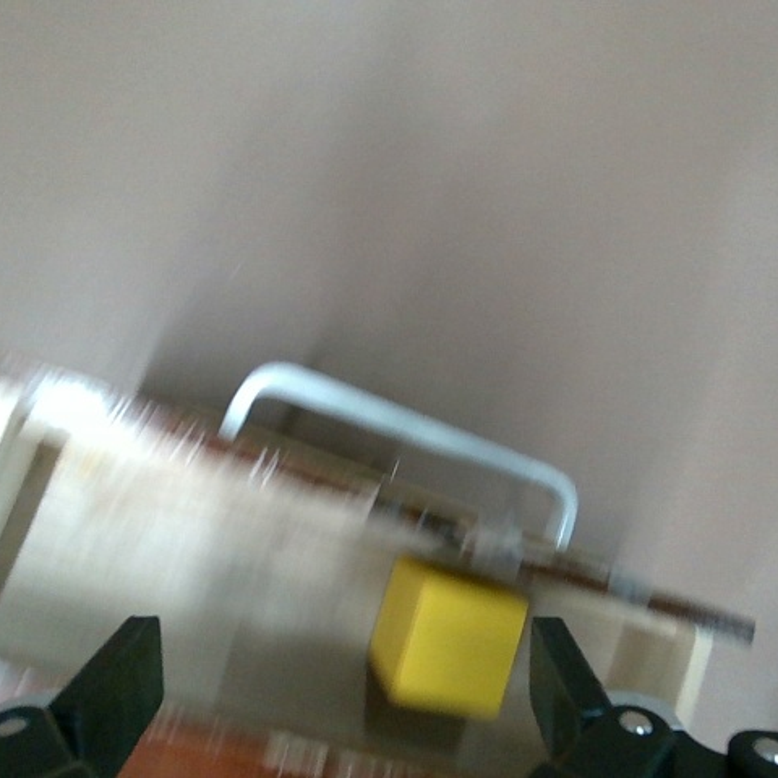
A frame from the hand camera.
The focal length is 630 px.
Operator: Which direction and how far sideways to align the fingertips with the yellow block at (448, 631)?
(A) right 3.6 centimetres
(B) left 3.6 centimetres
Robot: (A)
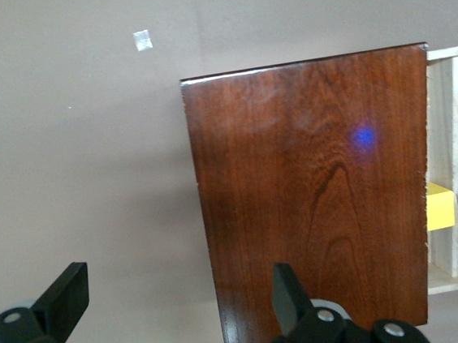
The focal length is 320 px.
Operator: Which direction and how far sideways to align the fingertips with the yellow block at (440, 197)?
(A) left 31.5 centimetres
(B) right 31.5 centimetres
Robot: (B)
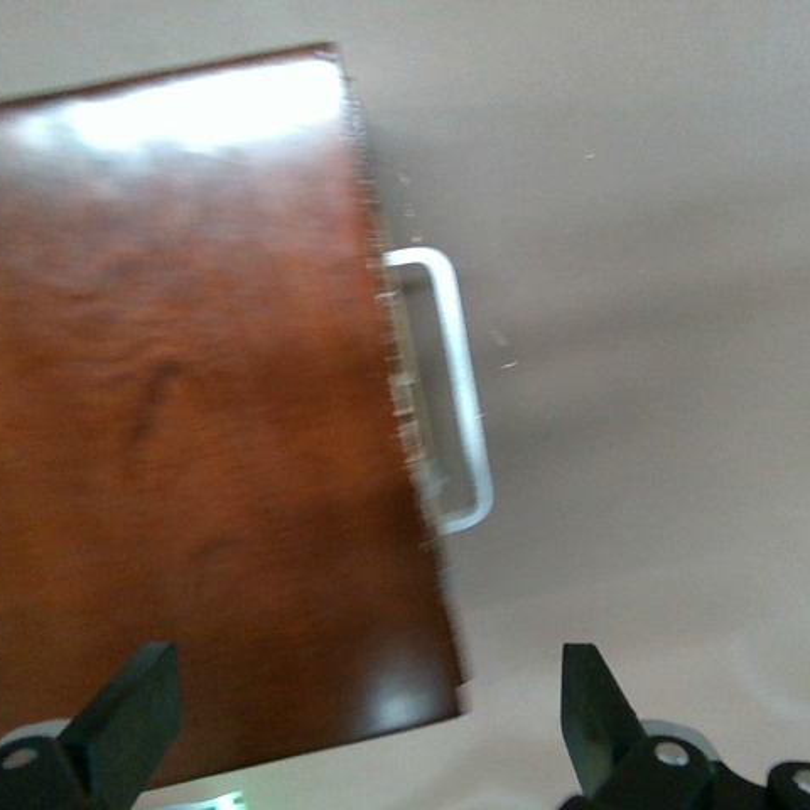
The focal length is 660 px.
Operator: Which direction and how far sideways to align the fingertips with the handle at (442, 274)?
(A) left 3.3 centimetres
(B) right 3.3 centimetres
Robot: (B)
